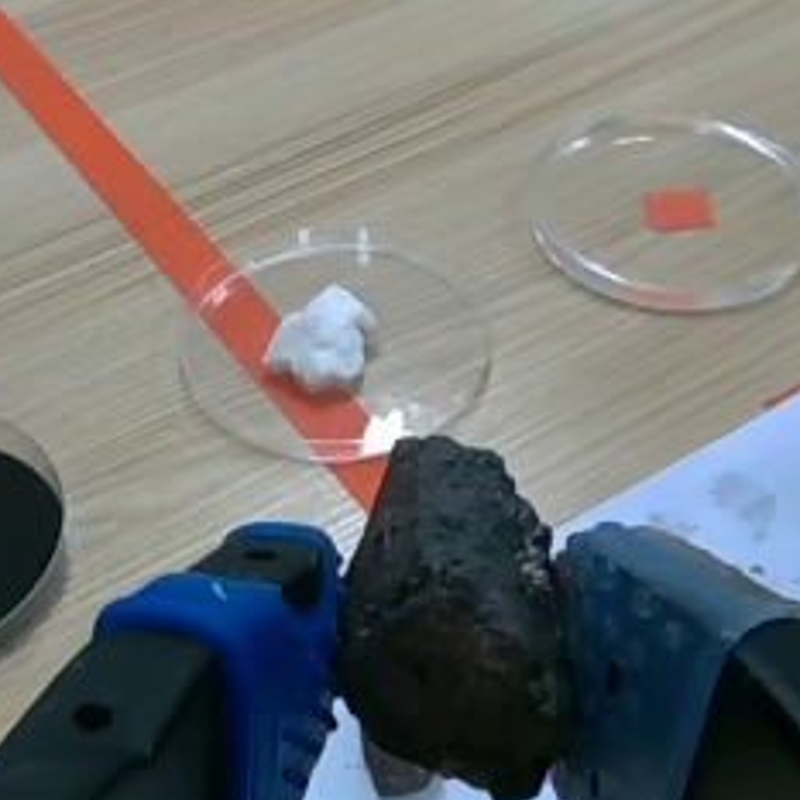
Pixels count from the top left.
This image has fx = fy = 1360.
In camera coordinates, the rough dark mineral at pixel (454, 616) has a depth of 13.6 cm.
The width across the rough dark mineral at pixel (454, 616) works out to 2.3 cm.
